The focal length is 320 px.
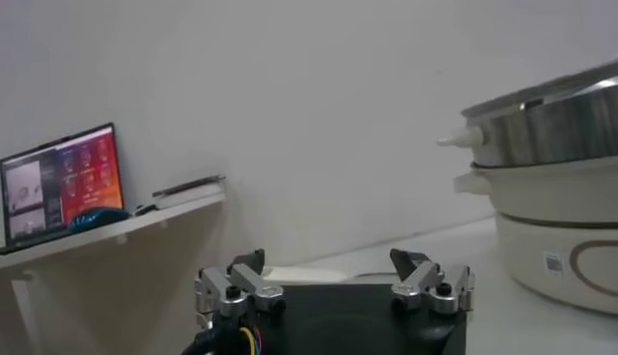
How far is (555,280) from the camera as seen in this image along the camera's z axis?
11.90 inches

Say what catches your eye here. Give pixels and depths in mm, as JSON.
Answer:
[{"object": "laptop", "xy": [62, 177], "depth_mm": 893}]

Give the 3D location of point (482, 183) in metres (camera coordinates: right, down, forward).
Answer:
(0.199, 0.001, 0.365)

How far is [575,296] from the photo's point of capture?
11.42 inches

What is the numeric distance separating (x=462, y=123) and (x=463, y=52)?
0.489 feet

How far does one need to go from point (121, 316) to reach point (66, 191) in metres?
0.38

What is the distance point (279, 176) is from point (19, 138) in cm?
80.3

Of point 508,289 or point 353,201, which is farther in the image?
point 353,201

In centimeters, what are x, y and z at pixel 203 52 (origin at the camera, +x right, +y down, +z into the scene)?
(-26.4, -32.4, 78.9)

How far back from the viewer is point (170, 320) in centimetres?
85.4

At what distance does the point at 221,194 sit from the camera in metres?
0.76

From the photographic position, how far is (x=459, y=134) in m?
0.37

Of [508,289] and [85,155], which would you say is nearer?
[508,289]

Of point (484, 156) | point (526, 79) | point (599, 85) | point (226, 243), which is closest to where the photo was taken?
point (599, 85)

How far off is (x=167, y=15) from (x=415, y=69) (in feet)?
2.06

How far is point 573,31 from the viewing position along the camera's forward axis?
62.5 cm

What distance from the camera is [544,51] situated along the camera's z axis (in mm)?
637

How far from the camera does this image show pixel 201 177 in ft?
2.66
